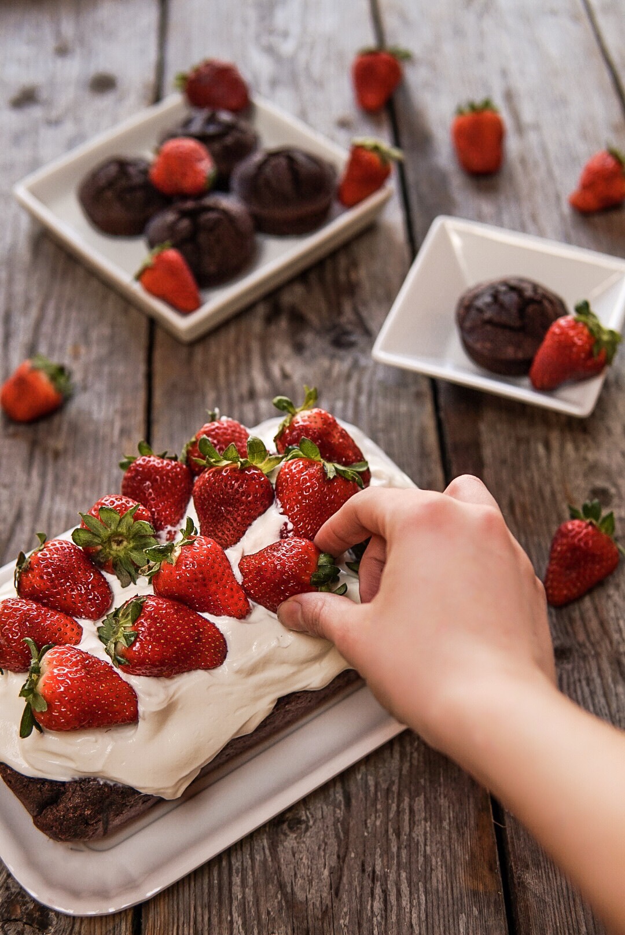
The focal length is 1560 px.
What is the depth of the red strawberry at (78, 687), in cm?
66.4
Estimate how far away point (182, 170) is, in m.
0.931
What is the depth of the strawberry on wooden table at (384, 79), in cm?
102.3
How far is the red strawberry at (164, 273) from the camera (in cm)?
88.8
